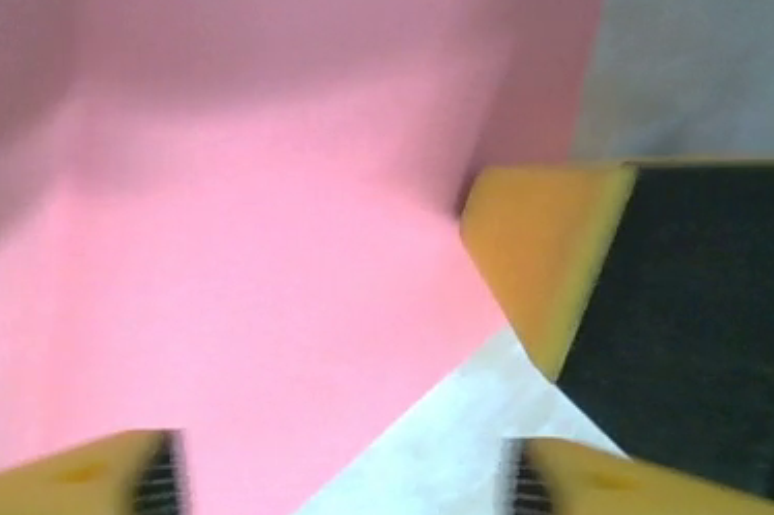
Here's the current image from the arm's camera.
Query: How far in the gripper's pointing direction does the paper at (268, 85) lie beyond the fingertips?
Result: 61mm
Query: Is the paper at (268, 85) leftward or rightward of the gripper?
Result: left
Query: up or down in the cam view to aim at the paper at (268, 85)
Result: up
